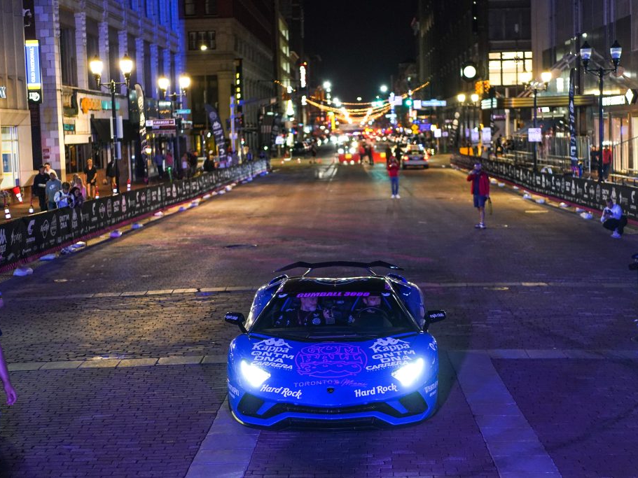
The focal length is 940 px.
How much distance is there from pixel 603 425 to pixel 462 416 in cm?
125

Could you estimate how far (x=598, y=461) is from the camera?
7333mm

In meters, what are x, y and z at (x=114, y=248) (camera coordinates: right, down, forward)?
(-5.24, 0.23, 24.00)

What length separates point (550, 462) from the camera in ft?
24.1

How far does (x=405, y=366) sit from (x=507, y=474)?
55.1 inches

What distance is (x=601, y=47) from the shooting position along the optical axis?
52.1 m

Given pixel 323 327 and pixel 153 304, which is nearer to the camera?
pixel 323 327

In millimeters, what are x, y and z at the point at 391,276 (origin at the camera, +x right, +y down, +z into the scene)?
(885, 456, 11469)

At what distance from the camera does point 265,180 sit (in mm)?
55654

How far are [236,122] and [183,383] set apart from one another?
230ft

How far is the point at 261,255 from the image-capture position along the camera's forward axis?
21137 millimetres

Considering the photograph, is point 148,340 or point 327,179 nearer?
point 148,340

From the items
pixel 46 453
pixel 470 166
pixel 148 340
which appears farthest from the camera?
pixel 470 166

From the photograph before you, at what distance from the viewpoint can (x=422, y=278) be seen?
17125 millimetres

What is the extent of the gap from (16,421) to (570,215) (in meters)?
24.0

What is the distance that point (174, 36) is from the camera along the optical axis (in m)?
70.3

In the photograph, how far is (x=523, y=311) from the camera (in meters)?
13.9

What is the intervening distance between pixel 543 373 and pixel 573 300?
478cm

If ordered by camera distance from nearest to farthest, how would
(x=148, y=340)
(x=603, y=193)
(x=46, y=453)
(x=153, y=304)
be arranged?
(x=46, y=453)
(x=148, y=340)
(x=153, y=304)
(x=603, y=193)

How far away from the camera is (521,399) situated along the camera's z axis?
30.1ft

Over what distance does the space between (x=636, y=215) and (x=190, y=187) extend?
21156 millimetres

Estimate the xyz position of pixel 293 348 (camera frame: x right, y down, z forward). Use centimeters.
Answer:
(-23, 97, 830)
